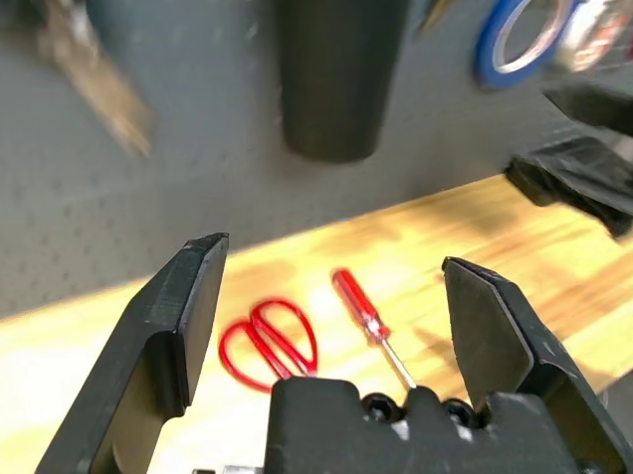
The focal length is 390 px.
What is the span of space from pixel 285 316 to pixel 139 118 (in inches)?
8.55

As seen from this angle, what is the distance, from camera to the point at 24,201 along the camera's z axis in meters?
0.263

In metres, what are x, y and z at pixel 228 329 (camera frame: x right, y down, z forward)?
(-0.083, 0.087, 0.366)

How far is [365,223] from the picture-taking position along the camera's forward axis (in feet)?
1.514

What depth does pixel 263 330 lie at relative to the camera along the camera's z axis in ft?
1.196

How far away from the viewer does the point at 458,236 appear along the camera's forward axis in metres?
0.454

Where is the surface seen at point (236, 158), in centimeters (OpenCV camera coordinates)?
(-6.6, -6.4, 32.2)

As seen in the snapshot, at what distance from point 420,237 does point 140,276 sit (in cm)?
29.8

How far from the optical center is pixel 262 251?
420 millimetres

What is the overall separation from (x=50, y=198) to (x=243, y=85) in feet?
0.510

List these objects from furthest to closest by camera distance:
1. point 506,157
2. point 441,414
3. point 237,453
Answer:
1. point 506,157
2. point 237,453
3. point 441,414

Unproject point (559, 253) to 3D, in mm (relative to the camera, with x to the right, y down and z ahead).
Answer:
(274, 19, 440)

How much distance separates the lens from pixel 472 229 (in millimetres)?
461

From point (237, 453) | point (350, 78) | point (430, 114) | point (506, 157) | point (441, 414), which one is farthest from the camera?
point (506, 157)

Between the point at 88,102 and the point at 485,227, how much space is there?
1.351 feet

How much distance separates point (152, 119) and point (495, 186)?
0.422m

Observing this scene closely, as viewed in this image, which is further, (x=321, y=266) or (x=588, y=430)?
(x=321, y=266)

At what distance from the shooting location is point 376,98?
20.5cm

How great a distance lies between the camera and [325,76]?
7.66 inches

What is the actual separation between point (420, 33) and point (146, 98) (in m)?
0.219

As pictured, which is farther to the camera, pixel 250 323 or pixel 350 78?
pixel 250 323

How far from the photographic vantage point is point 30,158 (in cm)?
24.6

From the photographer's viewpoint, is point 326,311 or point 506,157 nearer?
point 326,311
